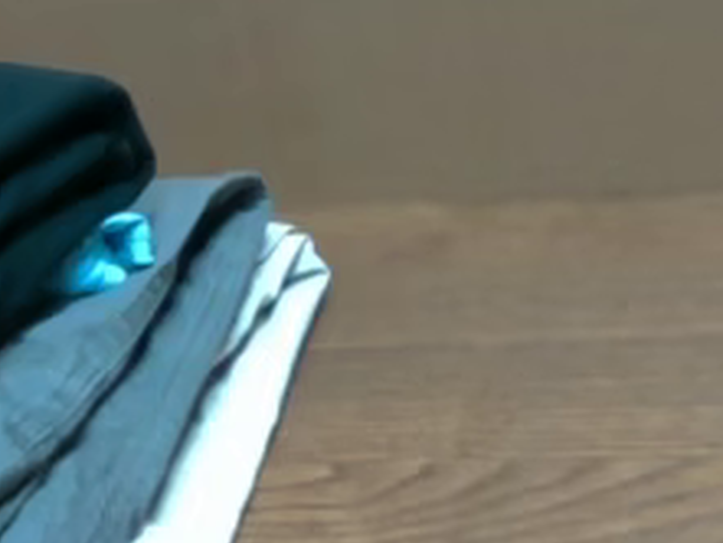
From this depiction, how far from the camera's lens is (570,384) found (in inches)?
17.22

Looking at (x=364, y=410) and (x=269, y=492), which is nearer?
(x=269, y=492)

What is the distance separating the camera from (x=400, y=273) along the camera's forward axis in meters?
0.55

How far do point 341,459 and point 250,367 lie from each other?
6.4cm

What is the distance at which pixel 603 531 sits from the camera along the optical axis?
354 mm

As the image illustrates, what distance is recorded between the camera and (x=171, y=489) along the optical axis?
1.248 ft

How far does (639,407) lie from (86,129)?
236 mm

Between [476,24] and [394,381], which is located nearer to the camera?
[394,381]

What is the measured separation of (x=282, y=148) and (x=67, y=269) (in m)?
0.24

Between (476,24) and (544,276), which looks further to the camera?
(476,24)

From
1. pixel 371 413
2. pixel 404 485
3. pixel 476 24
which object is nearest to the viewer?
pixel 404 485

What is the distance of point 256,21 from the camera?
586mm

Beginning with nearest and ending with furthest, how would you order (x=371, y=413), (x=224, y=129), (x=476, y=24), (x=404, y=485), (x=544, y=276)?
(x=404, y=485)
(x=371, y=413)
(x=544, y=276)
(x=476, y=24)
(x=224, y=129)

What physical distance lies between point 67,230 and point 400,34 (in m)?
0.25

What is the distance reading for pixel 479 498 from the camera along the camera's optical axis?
1.239 feet

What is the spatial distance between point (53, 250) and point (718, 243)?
0.33 metres

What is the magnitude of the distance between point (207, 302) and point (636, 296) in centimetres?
20.3

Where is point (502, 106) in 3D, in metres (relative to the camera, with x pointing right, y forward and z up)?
(0.079, 0.593, 0.091)

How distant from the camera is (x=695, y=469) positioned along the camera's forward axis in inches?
14.91

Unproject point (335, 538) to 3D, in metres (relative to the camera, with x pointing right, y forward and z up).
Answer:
(-0.009, 0.368, -0.094)

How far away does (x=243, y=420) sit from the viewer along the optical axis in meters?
0.42

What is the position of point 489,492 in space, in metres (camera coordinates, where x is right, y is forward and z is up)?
(0.047, 0.381, -0.081)

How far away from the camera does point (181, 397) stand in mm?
396
